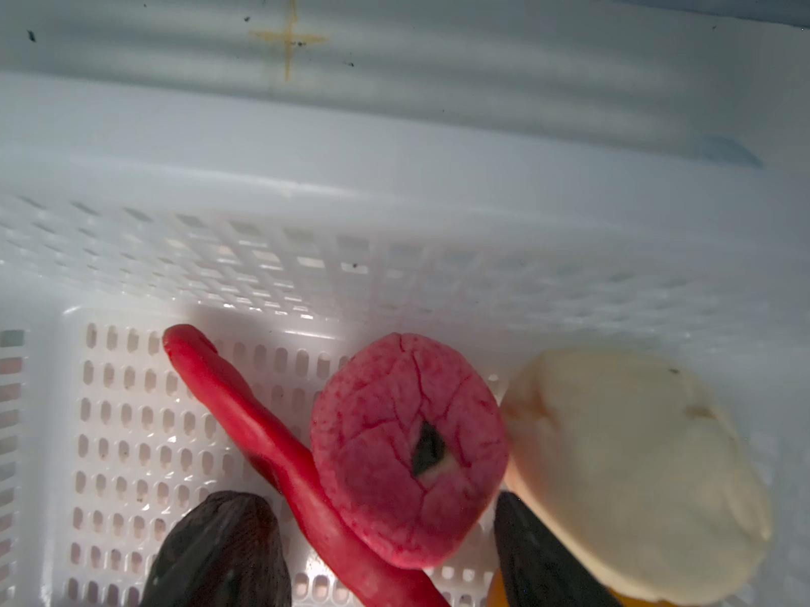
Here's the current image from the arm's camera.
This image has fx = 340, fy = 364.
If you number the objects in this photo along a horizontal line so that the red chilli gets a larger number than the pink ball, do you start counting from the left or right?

Right.

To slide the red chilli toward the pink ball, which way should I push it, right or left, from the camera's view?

Right.

